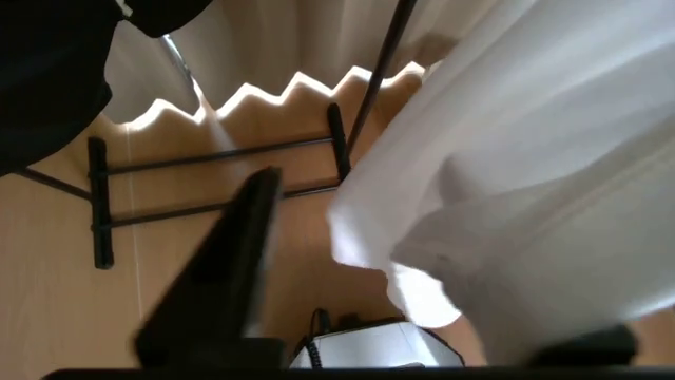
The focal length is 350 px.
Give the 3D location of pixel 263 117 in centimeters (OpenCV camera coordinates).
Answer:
(-24.4, -24.1, 118.5)

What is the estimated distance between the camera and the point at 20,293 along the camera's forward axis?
3.234 ft

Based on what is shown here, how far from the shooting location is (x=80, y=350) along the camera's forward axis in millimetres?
969

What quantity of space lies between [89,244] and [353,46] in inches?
39.39

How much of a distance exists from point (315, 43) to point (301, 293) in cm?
73.6

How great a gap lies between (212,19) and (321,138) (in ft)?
1.655

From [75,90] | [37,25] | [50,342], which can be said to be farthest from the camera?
[50,342]

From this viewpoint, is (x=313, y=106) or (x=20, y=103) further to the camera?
(x=313, y=106)

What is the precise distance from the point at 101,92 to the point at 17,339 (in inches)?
36.66

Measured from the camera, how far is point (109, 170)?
3.555ft

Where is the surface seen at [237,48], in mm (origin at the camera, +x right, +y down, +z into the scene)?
(-265, -384, 948)

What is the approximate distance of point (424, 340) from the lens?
79.2 centimetres

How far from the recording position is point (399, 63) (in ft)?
3.832

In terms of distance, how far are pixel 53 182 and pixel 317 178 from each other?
0.706 m

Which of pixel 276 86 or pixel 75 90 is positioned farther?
pixel 276 86

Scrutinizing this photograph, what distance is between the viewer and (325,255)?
109.1 centimetres

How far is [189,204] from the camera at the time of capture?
1089mm

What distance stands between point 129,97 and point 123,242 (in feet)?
1.417

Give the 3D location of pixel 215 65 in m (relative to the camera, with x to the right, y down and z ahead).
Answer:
(-0.326, -0.335, 0.948)

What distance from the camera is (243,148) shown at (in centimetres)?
115.0

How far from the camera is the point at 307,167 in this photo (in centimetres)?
115.7

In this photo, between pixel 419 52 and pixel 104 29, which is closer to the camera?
pixel 104 29

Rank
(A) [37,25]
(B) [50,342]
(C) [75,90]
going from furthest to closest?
(B) [50,342], (C) [75,90], (A) [37,25]
